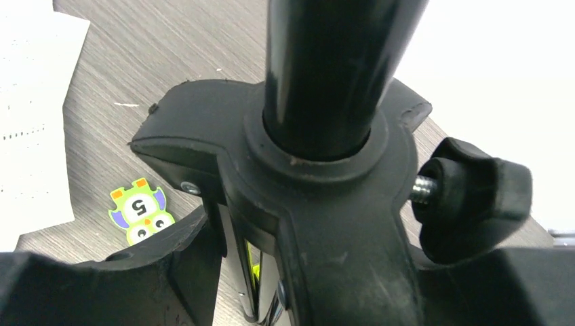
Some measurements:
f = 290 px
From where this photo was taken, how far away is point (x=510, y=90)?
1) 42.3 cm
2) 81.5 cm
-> 1)
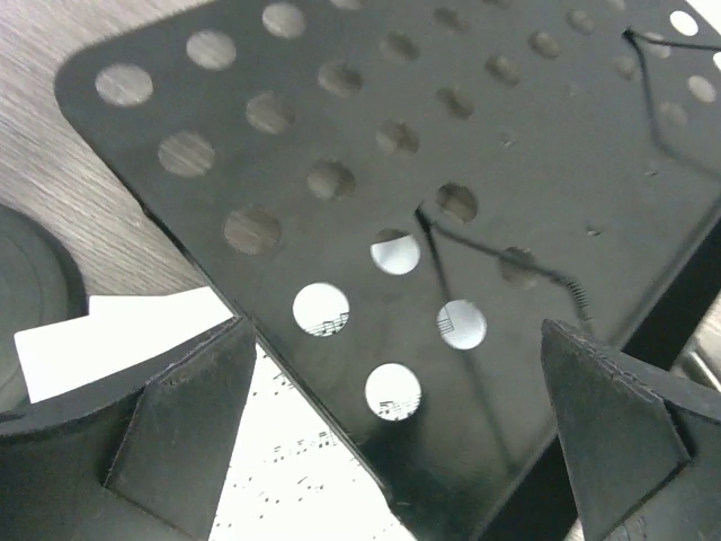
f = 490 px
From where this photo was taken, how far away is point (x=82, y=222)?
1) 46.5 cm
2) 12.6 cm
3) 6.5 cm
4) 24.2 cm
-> 4)
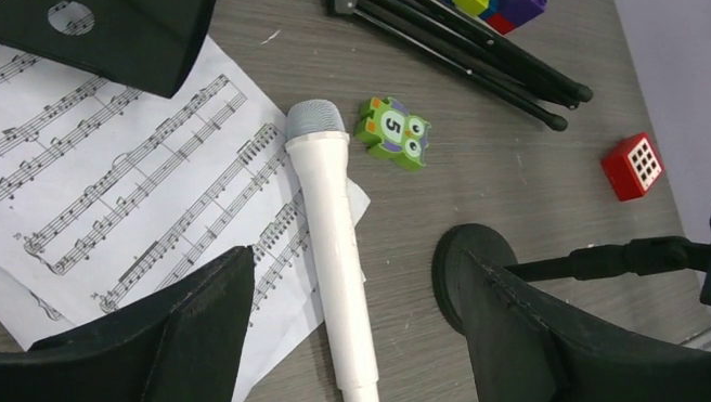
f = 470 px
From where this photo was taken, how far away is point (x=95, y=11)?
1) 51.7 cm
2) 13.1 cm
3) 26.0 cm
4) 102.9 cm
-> 3)
